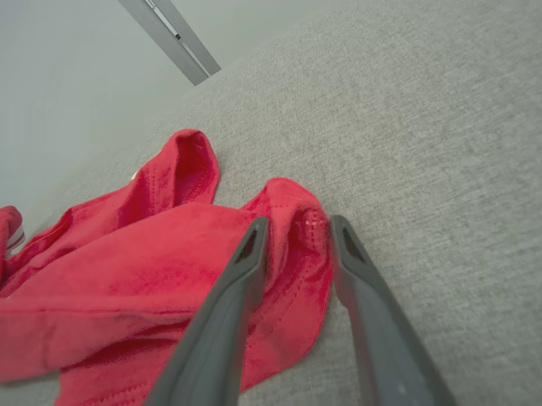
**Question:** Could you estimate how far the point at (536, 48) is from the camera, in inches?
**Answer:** approximately 4 in

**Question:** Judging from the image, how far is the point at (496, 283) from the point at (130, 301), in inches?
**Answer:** approximately 5 in

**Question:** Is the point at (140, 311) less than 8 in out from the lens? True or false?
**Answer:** true

